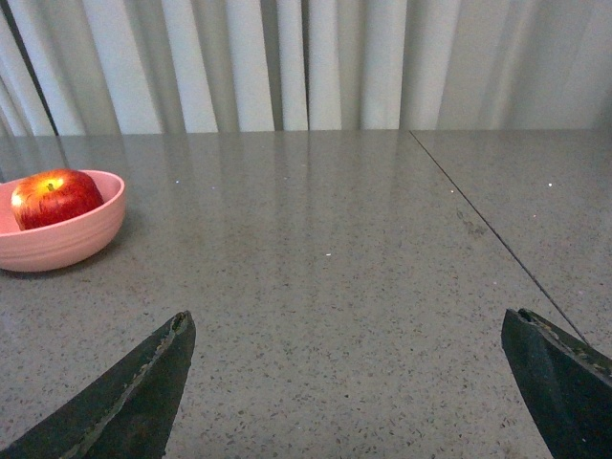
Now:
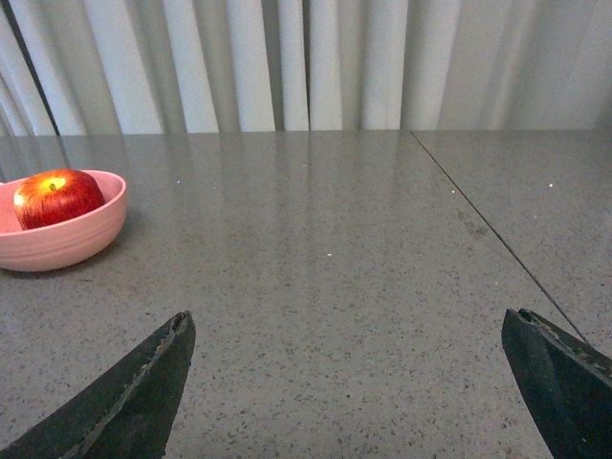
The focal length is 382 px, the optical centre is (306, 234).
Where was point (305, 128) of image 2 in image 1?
[304, 128]
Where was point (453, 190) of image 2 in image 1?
[452, 190]
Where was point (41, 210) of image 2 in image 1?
[39, 211]
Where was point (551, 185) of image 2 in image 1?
[550, 185]
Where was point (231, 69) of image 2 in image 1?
[230, 69]
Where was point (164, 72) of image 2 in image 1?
[163, 72]
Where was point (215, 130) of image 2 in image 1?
[214, 130]
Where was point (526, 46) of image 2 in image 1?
[525, 46]
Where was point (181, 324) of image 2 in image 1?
on the gripper
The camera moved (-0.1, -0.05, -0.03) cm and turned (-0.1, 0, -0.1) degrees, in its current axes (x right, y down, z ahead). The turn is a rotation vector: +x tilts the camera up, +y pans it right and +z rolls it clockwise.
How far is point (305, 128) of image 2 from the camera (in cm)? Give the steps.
Match in image 1: (304, 128)
Lens distortion: small
Without the rotation = (304, 128) rotated by (0.1, 0, 0.1) degrees = (304, 127)
Parallax in x = 304 − 305 = -1 px, too small to triangulate
Estimated depth ≈ 70.9 cm
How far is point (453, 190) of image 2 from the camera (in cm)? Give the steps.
Match in image 1: (452, 190)
Lens distortion: small
Without the rotation = (452, 190) rotated by (0.1, 0, 0.1) degrees = (452, 190)
Parallax in x = 452 − 453 = -1 px, too small to triangulate
Estimated depth ≈ 46.7 cm
